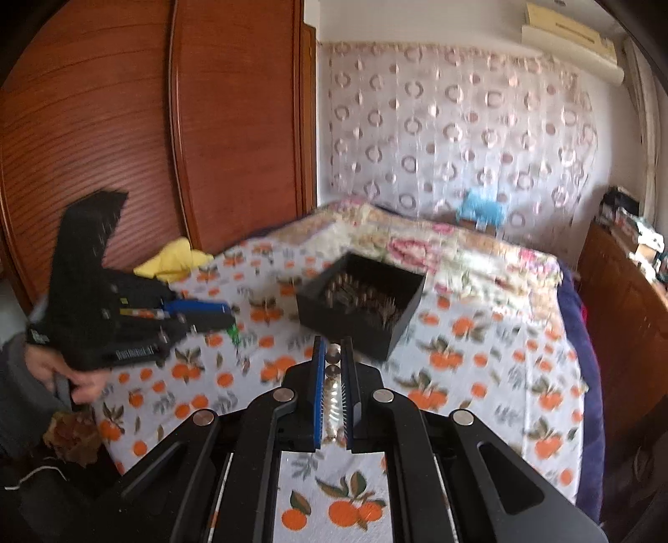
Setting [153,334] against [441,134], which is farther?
[441,134]

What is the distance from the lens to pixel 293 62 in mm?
962

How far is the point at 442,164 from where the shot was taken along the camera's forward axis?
5.713 ft

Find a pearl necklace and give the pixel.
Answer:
(333, 355)

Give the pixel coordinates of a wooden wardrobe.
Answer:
[125, 146]

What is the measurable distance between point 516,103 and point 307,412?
2172 mm

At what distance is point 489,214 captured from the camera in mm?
1651

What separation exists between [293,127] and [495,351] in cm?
134.4

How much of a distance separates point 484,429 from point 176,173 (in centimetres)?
101.3

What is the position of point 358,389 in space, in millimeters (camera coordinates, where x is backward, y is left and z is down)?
(-81, -9, 36)

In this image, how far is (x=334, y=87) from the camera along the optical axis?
1.79m

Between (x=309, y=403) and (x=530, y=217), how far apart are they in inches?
84.87

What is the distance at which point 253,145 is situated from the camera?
100.9cm

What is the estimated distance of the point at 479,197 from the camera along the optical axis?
1.71 metres

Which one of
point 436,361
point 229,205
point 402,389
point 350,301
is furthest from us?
point 229,205

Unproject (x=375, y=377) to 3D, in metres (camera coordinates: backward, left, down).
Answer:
(-0.093, -0.016, 0.037)

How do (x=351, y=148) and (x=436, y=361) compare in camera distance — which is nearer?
(x=436, y=361)

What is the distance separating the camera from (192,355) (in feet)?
0.96

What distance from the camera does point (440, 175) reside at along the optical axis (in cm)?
179.3
